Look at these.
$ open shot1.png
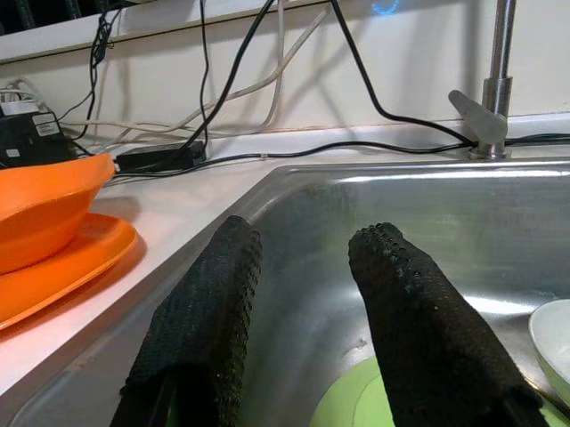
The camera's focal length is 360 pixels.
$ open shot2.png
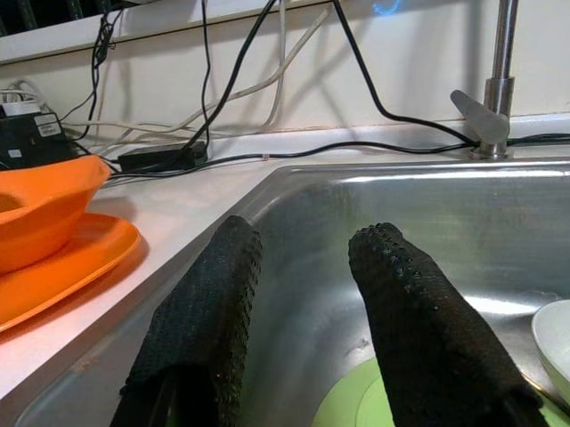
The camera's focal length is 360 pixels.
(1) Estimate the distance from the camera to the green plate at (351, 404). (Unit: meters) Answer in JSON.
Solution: {"answer_m": 0.33}
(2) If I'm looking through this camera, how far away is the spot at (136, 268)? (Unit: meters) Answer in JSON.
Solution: {"answer_m": 0.27}
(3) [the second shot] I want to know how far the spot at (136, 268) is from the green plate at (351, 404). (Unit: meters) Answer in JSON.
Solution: {"answer_m": 0.23}
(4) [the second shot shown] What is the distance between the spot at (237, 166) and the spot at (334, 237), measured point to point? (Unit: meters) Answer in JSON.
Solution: {"answer_m": 0.19}
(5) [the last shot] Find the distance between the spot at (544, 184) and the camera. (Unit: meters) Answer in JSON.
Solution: {"answer_m": 0.38}
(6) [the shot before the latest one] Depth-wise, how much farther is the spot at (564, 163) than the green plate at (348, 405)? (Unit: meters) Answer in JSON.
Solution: {"answer_m": 0.05}
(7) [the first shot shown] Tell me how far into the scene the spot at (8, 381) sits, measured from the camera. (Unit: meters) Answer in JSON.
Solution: {"answer_m": 0.18}
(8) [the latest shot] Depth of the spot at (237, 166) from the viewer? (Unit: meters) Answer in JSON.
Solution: {"answer_m": 0.54}
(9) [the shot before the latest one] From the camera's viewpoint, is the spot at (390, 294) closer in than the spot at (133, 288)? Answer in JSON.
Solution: {"answer": true}
